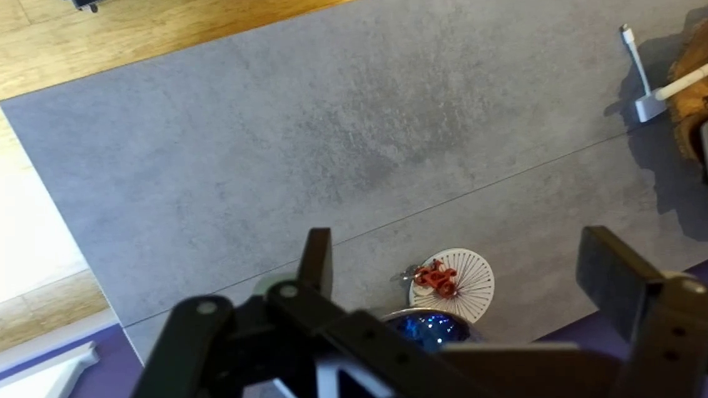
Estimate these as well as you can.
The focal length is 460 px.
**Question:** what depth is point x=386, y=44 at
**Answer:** 43.7 centimeters

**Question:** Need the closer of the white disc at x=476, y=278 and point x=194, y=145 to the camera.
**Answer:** point x=194, y=145

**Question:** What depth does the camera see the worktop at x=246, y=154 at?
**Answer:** 43.2 centimeters

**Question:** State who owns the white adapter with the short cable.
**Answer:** Can't tell from the photo

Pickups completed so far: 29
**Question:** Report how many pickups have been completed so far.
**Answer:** 29 pickups

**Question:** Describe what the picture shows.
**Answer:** A dark gripper hangs over a grey surface holding a round white disc with a small red object on it, a shiny blue bowl-like object and a white adapter cable, with a wooden floor beyond.

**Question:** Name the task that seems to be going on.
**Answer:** Possibly picking up a small object

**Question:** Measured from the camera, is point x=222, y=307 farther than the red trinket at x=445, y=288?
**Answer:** no

